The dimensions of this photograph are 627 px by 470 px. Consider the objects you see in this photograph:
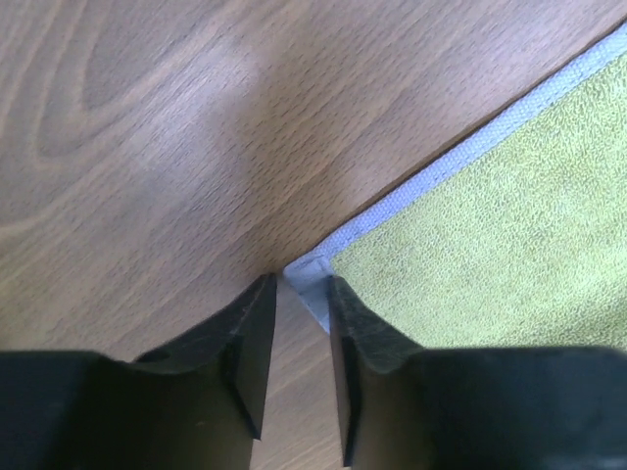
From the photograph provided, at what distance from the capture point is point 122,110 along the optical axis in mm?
120

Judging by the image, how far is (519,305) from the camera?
0.164m

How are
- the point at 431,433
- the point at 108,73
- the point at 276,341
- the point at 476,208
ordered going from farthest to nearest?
1. the point at 276,341
2. the point at 476,208
3. the point at 108,73
4. the point at 431,433

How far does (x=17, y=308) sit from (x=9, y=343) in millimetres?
19

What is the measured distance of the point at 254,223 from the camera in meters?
0.140

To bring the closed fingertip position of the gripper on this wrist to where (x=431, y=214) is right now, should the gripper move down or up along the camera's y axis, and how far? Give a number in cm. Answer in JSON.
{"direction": "up", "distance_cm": 2.6}

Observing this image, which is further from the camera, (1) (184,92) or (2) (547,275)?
(2) (547,275)

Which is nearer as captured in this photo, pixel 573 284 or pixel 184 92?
pixel 184 92

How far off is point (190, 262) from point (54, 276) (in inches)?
2.05

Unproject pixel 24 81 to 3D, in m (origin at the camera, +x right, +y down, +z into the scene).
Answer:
(-0.089, -0.048, 0.115)

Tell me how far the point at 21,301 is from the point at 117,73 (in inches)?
3.85

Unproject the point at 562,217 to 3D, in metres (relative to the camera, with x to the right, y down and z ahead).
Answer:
(0.095, -0.009, 0.146)

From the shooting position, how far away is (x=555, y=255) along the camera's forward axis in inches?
6.05

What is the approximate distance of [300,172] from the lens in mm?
133

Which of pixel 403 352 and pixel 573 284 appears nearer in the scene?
pixel 403 352

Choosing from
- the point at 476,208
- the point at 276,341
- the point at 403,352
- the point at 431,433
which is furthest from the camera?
the point at 276,341

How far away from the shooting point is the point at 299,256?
147 mm

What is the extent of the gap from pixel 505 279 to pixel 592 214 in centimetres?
4.0

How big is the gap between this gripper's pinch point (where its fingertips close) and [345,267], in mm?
18

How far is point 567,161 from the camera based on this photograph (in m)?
0.136

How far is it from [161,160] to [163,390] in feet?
0.321

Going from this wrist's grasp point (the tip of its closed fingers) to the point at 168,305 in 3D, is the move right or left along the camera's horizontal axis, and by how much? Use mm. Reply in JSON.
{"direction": "left", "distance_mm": 54}

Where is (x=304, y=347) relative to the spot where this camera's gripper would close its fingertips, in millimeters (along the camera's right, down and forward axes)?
(1, 30, 17)

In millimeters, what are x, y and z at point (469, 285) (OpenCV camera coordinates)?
(63, 19, 158)

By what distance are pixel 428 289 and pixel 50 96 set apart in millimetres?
149

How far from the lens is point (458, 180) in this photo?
13.7cm

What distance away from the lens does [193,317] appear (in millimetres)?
156
